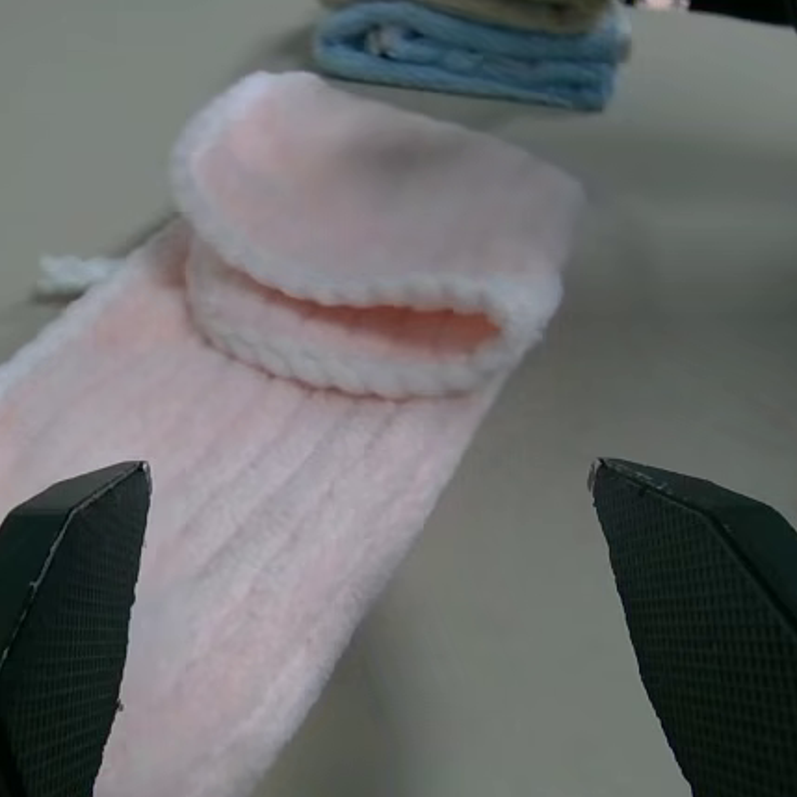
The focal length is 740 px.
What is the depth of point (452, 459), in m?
0.184
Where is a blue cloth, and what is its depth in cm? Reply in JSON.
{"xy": [392, 43], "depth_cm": 39.0}
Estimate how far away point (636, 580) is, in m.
0.092
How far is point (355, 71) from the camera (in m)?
0.403
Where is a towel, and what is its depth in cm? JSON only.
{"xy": [365, 248], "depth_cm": 22.6}
